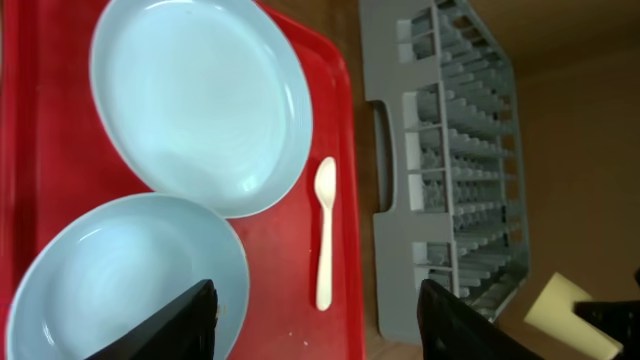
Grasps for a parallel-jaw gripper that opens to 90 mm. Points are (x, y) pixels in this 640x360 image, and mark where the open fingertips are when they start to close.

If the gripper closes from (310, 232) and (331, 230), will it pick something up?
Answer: Yes

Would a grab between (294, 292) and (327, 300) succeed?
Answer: No

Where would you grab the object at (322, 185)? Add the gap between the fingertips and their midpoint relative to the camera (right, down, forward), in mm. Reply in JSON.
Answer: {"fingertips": [[306, 247], [336, 263]], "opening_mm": 53, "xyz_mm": [2, 79, 343]}

